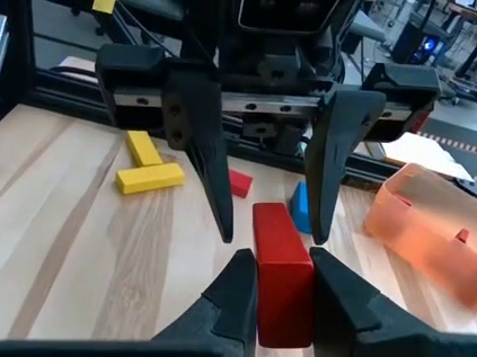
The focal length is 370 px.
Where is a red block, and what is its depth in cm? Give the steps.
Pixel: (284, 314)
Edges: (258, 276), (313, 273)
Span in the image = √((313 − 258)² + (276 − 273)²) = 55 px
Physical span ≈ 1.3 cm
Depth = focal length × physical span / span in the image = 370 × 1.3 / 55 = 8.7 cm
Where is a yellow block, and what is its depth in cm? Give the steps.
Pixel: (142, 179)
Edges: (116, 183), (183, 172)
Span in the image = √((183 − 116)² + (183 − 172)²) = 68 px
Physical span ≈ 7.9 cm
Depth = focal length × physical span / span in the image = 370 × 7.9 / 68 = 43.0 cm
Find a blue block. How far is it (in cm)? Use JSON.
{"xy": [297, 198], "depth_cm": 45.8}
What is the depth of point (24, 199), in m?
0.361
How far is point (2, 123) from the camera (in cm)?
43.9
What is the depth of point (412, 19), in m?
4.115
